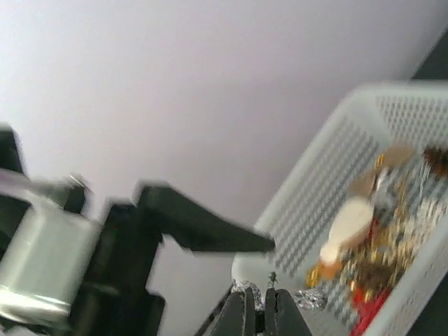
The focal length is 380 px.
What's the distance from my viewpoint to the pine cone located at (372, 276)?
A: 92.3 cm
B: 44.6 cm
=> B
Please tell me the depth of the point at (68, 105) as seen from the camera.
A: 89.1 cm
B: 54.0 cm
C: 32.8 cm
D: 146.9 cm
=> B
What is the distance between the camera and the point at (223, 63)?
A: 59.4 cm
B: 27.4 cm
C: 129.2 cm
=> A
